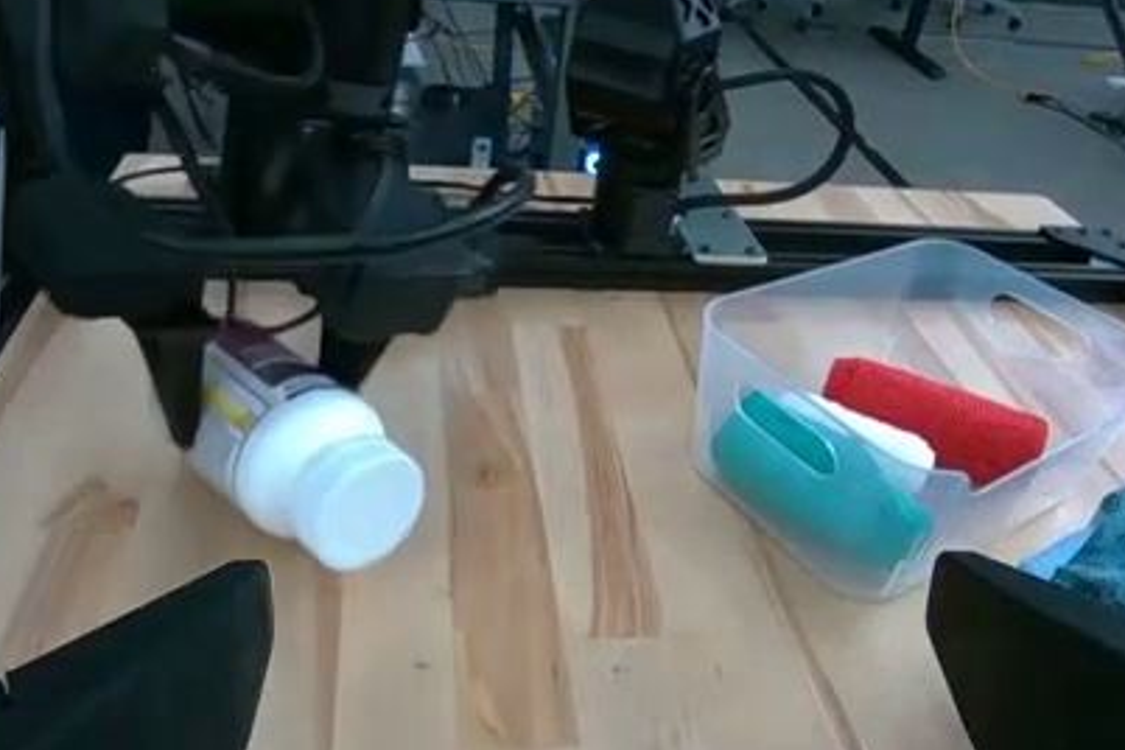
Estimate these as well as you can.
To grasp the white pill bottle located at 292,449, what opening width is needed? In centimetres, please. 6.1 centimetres
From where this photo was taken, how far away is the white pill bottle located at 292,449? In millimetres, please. 327 millimetres
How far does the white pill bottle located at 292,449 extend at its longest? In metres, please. 0.095 metres
